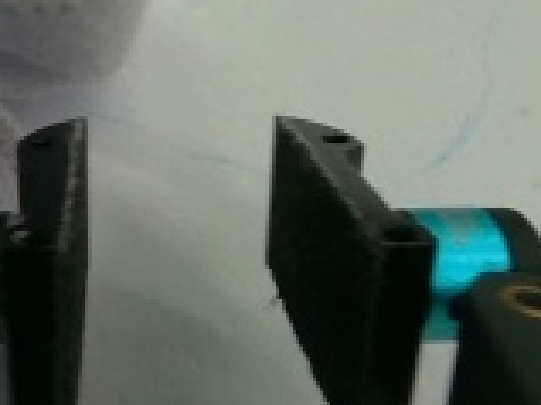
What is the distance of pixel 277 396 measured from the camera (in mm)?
115

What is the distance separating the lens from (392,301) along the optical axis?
75 mm

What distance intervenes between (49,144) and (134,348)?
3.9 cm

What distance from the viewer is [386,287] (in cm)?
7.4

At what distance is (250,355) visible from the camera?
0.12 m

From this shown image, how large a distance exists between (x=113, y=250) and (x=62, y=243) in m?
0.05

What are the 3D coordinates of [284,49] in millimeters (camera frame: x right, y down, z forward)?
(2, -30, 145)

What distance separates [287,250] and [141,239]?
0.108ft

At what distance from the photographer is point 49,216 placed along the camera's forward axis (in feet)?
0.24

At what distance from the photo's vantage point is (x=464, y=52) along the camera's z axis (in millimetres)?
158

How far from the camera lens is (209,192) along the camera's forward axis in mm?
127

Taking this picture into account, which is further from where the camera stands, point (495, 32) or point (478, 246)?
point (495, 32)

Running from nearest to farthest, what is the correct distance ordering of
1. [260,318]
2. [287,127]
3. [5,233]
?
[5,233], [287,127], [260,318]

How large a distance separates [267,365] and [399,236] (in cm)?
4.8

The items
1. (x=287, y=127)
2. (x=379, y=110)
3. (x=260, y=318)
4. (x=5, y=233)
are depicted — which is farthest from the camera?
(x=379, y=110)

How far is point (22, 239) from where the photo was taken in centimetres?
7.1

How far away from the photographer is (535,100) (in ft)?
0.52

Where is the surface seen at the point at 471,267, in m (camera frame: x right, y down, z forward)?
(0.019, 0.006, 0.078)

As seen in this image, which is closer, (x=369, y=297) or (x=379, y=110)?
(x=369, y=297)

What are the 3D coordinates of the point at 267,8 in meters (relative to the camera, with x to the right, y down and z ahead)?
(-0.001, -0.039, 0.149)

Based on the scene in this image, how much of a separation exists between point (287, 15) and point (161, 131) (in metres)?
0.04

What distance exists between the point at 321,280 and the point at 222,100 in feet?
0.20

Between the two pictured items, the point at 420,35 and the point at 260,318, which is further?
the point at 420,35
